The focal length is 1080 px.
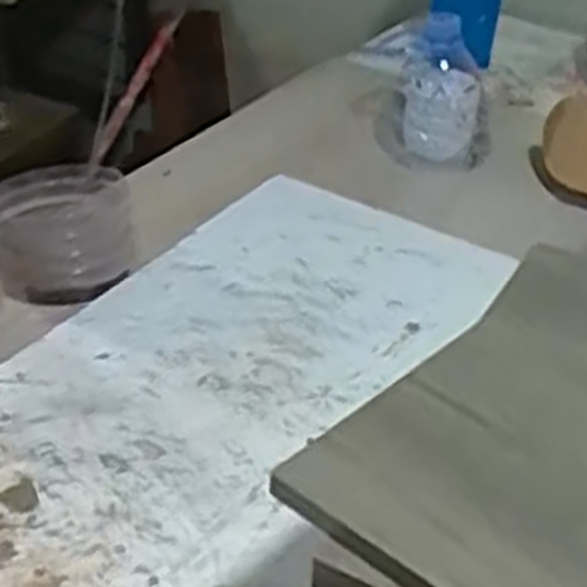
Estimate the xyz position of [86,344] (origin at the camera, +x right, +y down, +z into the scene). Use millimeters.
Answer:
(-137, 34, 717)

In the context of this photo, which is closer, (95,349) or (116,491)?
(116,491)

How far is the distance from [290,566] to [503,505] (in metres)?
0.16

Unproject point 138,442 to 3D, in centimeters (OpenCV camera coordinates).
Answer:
(-9.2, 8.9, 64.9)

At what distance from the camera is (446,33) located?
939 millimetres

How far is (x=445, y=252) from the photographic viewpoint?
2.748 ft

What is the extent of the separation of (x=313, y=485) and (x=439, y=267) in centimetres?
39.7

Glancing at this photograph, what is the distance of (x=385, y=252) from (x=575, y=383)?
33.3 centimetres

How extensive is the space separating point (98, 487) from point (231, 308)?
0.18 m

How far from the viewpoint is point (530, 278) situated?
2.006 feet

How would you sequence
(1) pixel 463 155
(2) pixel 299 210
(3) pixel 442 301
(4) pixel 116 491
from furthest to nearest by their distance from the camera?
1. (1) pixel 463 155
2. (2) pixel 299 210
3. (3) pixel 442 301
4. (4) pixel 116 491

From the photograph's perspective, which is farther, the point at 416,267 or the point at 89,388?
the point at 416,267

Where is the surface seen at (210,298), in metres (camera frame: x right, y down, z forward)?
(-0.058, 0.003, 0.759)

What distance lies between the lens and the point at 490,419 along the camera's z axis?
49.9 centimetres

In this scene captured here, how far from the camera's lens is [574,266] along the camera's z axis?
61.2 cm

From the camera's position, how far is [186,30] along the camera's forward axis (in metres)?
1.62

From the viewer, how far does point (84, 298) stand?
75.4cm

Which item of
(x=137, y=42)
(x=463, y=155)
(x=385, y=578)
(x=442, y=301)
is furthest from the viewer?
(x=137, y=42)

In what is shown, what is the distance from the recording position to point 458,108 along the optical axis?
3.146 feet

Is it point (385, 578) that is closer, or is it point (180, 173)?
point (385, 578)

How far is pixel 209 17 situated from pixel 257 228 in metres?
0.86

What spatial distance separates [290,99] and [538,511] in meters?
0.70

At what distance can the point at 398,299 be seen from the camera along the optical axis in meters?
0.78
